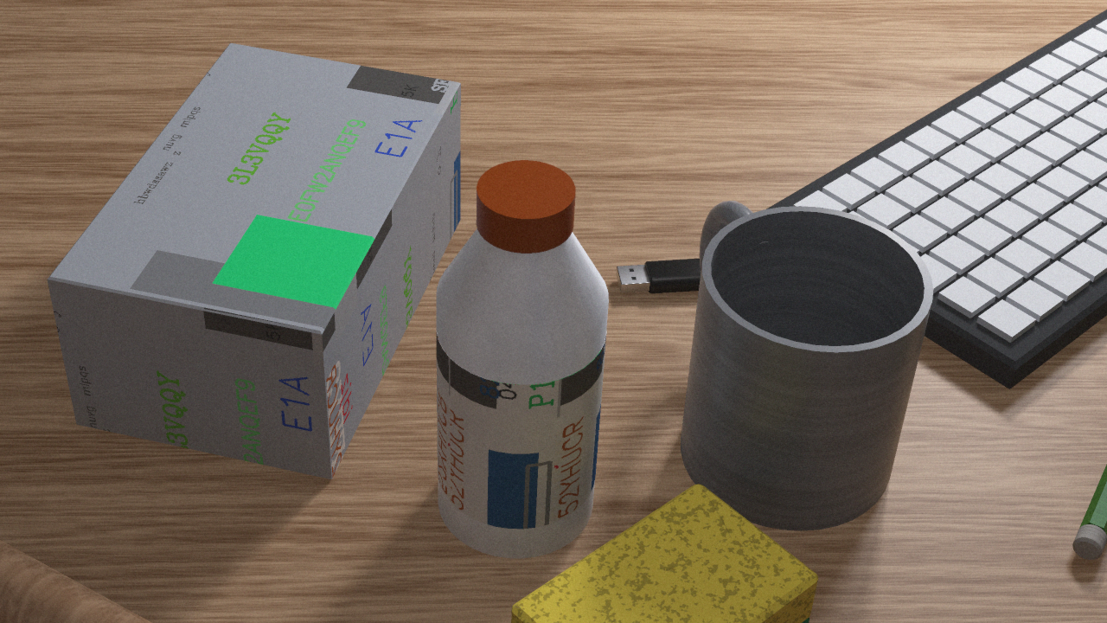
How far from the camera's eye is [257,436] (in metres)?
0.60

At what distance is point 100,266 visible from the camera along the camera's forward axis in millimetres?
577

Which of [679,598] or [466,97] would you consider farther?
[466,97]

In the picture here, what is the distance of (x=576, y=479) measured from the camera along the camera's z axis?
1.849 ft

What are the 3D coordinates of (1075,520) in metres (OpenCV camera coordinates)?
(0.186, 0.074, 0.600)

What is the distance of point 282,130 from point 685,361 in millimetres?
179

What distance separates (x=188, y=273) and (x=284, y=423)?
6.1 centimetres

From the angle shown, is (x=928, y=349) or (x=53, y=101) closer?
(x=928, y=349)

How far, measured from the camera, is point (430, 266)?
0.68m

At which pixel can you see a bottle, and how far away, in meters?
(520, 369), 0.520 meters

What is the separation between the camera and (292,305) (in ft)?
1.85

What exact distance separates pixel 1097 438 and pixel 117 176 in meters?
0.42

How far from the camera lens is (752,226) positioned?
0.59 m

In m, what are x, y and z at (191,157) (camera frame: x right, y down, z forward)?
(-0.135, -0.057, 0.628)

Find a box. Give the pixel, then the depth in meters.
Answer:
(263, 260), 0.583 meters

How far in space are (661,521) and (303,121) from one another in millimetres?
215

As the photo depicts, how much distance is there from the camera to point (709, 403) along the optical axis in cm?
57.8

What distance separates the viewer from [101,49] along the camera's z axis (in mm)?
812

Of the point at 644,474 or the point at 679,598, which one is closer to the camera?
the point at 679,598
